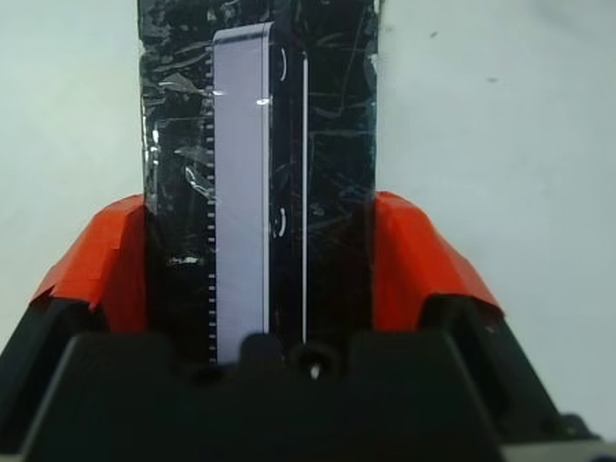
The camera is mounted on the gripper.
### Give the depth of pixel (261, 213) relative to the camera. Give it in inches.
4.2 in.

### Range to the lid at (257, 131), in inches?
4.2 in.

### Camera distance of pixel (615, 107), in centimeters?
20.6 cm.

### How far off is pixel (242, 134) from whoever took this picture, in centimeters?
10.6 cm.

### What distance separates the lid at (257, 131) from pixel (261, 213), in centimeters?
2.1 cm.

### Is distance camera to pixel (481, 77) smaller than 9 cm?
No.

